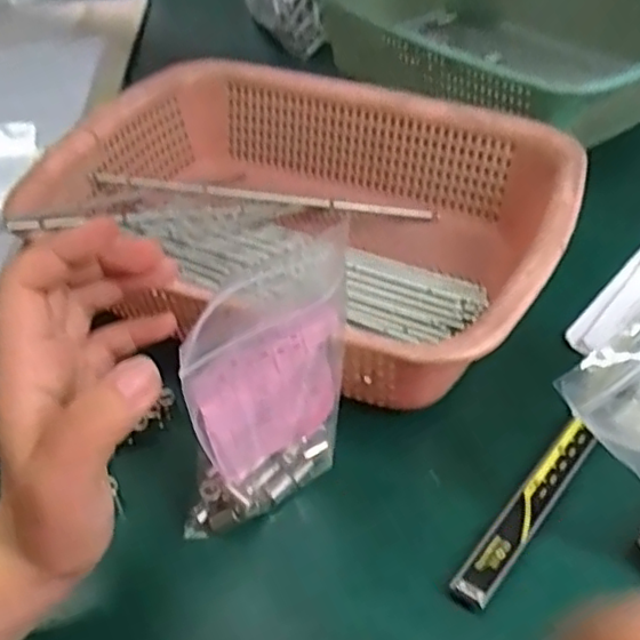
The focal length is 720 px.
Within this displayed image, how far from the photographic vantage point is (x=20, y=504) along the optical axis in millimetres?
230

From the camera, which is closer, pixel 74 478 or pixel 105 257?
pixel 74 478

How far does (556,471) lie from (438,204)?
0.702 ft

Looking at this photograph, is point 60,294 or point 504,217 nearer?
point 60,294

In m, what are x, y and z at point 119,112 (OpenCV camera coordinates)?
(-0.134, -0.137, 0.481)

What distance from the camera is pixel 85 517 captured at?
0.228 metres

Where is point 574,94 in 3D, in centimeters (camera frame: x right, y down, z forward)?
(15.9, -14.1, 48.1)

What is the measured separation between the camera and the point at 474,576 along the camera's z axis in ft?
1.030

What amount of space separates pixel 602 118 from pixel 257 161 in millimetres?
238

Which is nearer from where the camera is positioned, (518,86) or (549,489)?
(549,489)

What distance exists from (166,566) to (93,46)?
1.727 ft

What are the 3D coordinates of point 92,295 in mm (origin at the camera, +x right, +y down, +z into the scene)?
(-91, -10, 281)

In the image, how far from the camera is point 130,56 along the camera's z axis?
722 millimetres

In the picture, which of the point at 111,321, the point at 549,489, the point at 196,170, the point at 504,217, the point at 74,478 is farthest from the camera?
the point at 196,170

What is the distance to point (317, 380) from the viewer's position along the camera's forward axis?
12.49 inches

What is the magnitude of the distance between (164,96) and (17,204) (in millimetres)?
137

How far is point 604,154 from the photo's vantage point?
1.751 feet

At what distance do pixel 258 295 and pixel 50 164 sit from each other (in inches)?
9.33

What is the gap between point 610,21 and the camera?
2.193 ft

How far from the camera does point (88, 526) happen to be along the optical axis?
23.0 centimetres

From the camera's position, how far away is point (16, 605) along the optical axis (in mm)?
241

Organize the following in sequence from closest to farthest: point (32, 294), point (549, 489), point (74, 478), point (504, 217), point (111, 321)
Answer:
point (74, 478) → point (32, 294) → point (111, 321) → point (549, 489) → point (504, 217)

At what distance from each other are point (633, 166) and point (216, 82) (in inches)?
11.90
